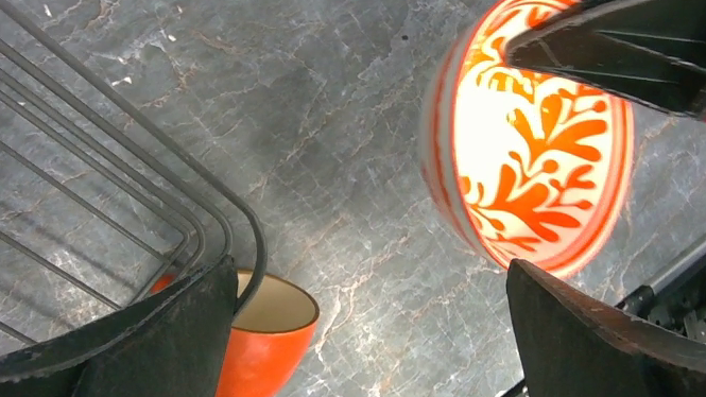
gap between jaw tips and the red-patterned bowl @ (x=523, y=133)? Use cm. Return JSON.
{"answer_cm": 12.0}
